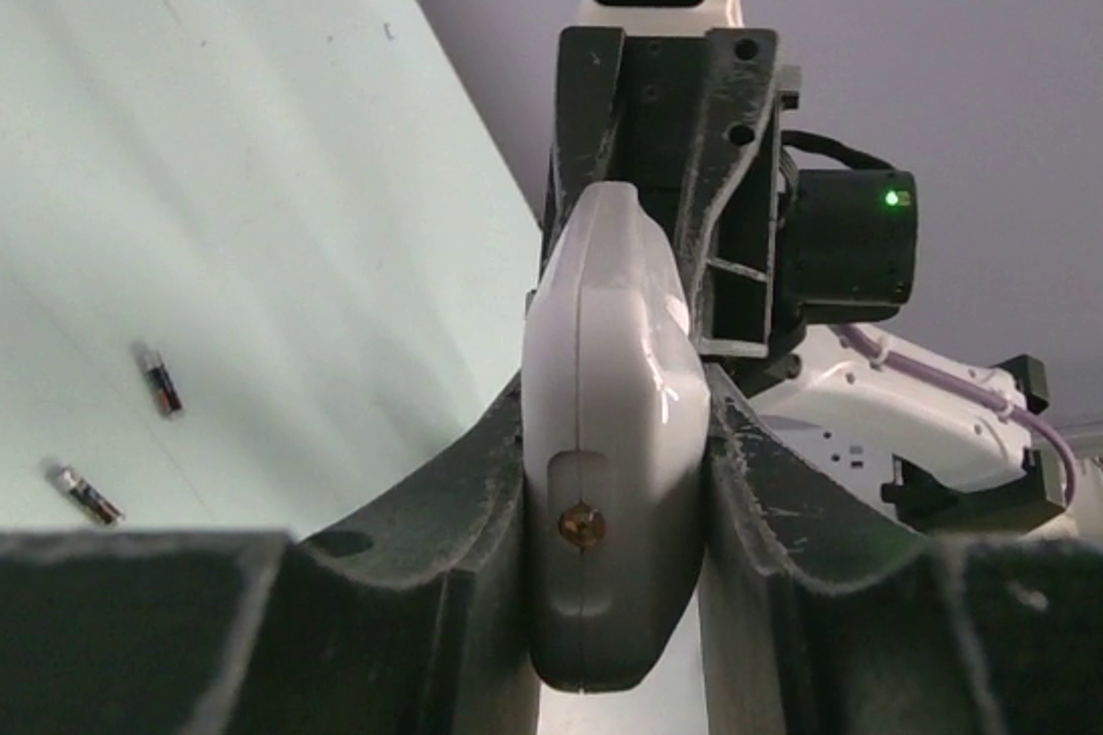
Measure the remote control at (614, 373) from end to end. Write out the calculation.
Actual size ~ 7.2 cm
Edge pixels: (608, 182), (624, 689)
Size in the image = sqrt((624 - 608)**2 + (689 - 182)**2) = 507 px
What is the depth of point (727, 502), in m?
0.088
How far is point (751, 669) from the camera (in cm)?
7.1
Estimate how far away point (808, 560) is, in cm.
6.6
